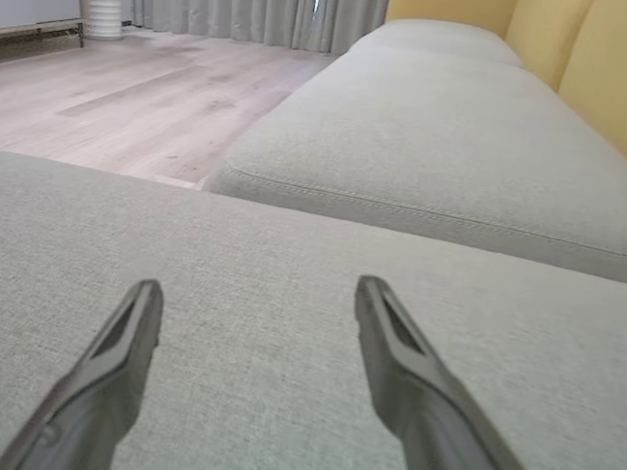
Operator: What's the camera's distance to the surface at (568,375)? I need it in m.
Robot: 0.239 metres.
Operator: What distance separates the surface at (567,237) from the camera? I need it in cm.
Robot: 49.6 centimetres.
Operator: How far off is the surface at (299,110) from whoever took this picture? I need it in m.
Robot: 0.703 metres.
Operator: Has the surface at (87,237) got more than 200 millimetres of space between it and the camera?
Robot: Yes.
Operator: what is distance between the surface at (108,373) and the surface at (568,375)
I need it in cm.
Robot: 22.9 centimetres.
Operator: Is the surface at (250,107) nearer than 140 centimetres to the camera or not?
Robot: No.
